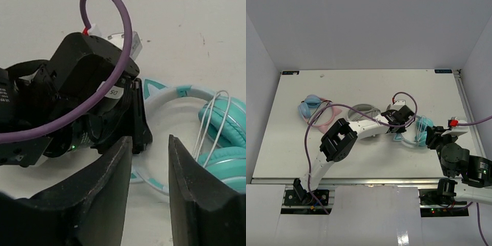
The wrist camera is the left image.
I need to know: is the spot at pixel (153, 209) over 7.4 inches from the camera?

yes

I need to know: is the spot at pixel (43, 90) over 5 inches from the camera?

yes

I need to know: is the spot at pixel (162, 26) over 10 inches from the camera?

yes

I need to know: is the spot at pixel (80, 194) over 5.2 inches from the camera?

no

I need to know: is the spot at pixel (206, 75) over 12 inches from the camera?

yes

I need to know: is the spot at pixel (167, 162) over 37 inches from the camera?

no

